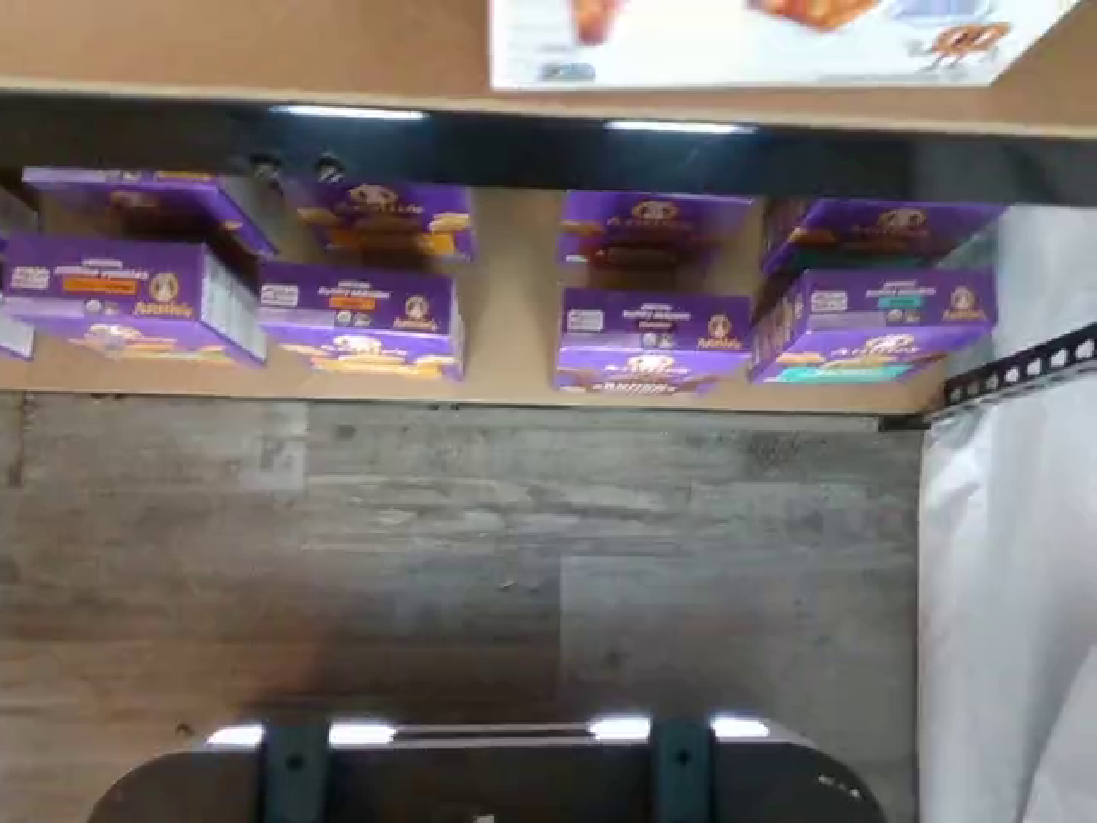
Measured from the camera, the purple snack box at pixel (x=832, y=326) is 0.752 meters away.
